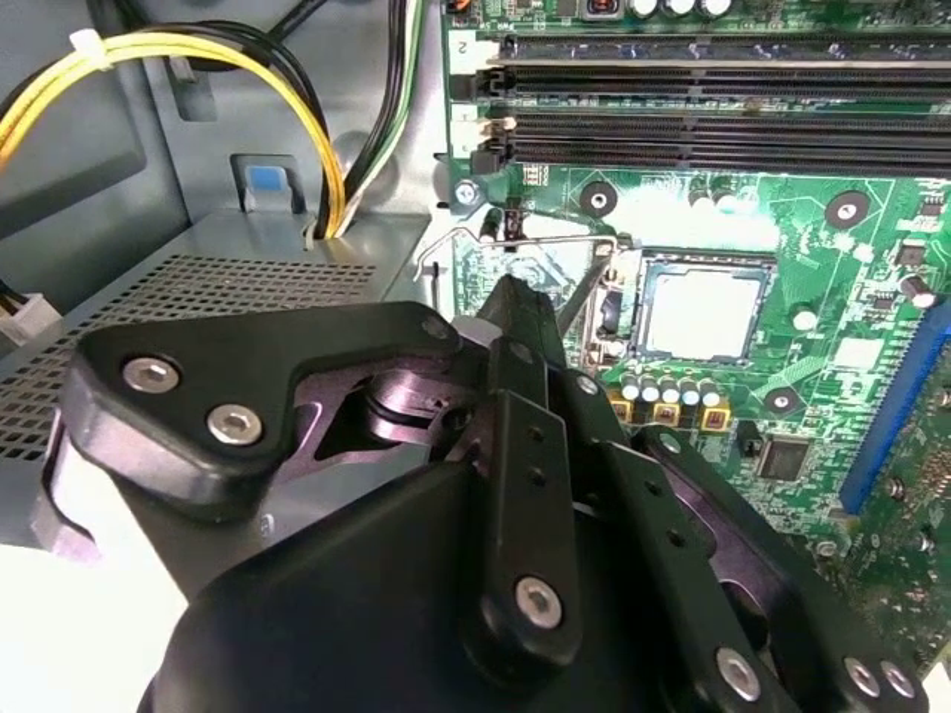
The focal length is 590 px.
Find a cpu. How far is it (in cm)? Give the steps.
Location: (700, 315)
Endpoints: (641, 308), (757, 315)
Size in pixels = sqrt((757 - 641)**2 + (315 - 308)**2) = 116 px
Physical size ~ 3.9 cm
Depth = focal length * physical size / size in pixels = 590 * 3.9 / 116 = 19.8 cm
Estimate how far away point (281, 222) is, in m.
0.215
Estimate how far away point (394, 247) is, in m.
0.195
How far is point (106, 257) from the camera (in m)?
0.199
